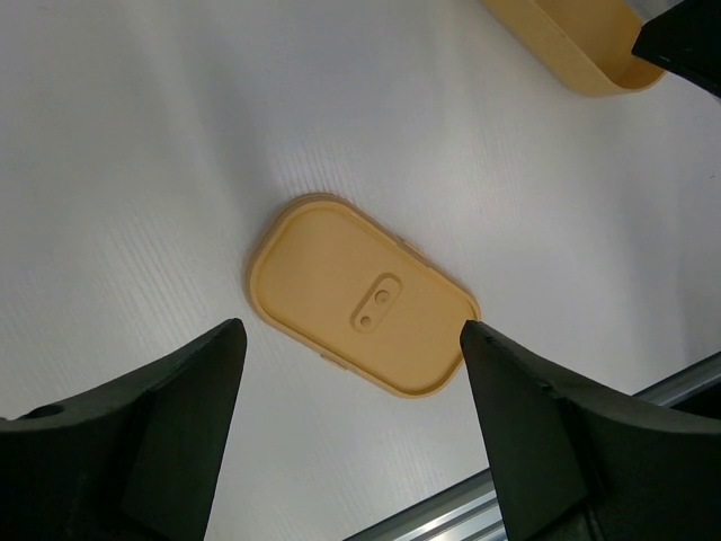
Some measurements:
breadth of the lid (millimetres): 100
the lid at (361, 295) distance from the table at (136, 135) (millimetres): 175
